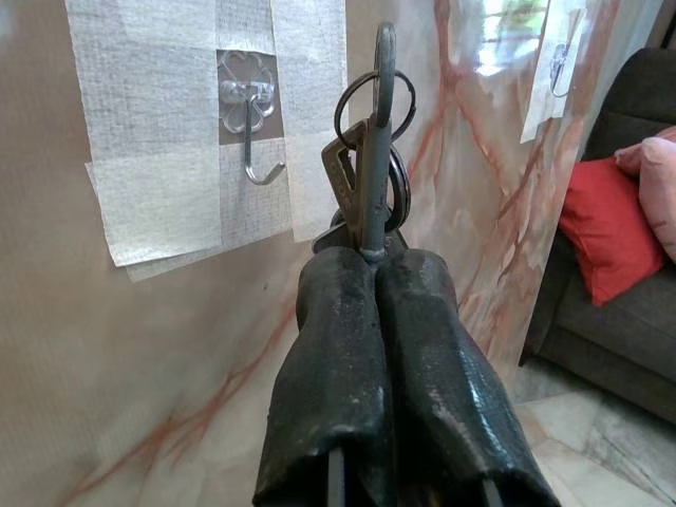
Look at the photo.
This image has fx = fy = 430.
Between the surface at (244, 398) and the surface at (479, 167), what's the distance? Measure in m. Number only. 0.203
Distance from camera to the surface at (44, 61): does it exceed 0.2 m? no
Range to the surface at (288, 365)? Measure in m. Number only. 0.066
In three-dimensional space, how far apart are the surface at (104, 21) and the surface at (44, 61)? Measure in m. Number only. 0.016
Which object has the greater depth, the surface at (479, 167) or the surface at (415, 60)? surface at (479, 167)
